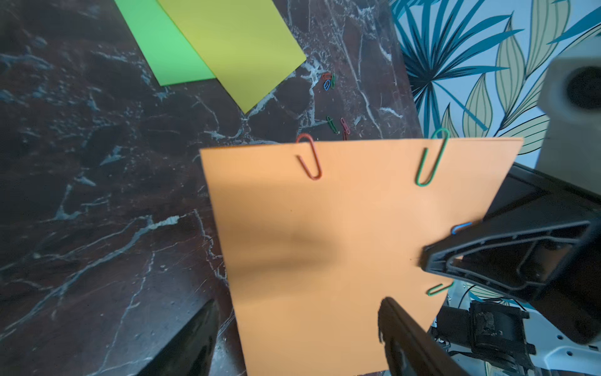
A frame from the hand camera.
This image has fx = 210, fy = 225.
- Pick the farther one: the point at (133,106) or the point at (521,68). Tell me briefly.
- The point at (521,68) sits farther back.
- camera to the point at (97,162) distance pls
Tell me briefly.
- About 5.7 in from the camera.
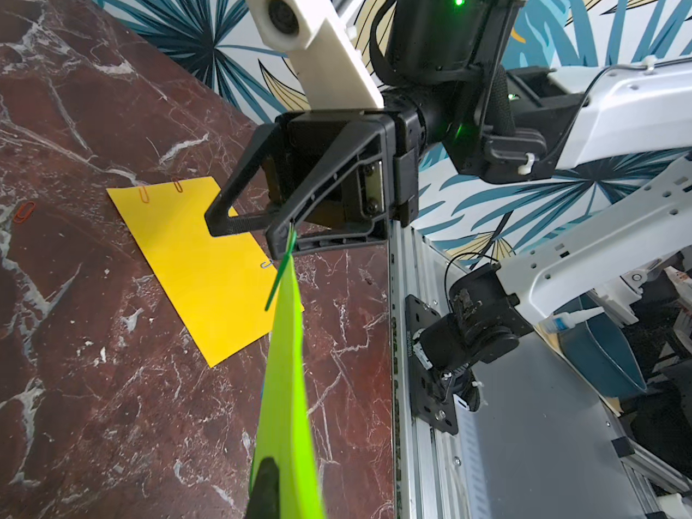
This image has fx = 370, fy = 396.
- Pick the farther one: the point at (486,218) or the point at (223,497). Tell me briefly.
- The point at (486,218) sits farther back.
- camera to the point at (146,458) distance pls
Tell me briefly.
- About 9.8 in from the camera.
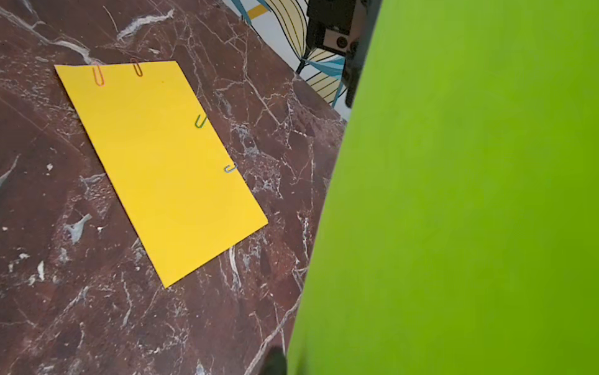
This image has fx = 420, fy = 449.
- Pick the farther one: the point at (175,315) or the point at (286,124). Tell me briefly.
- The point at (286,124) sits farther back.
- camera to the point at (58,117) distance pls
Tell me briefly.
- About 14.0 in from the camera.
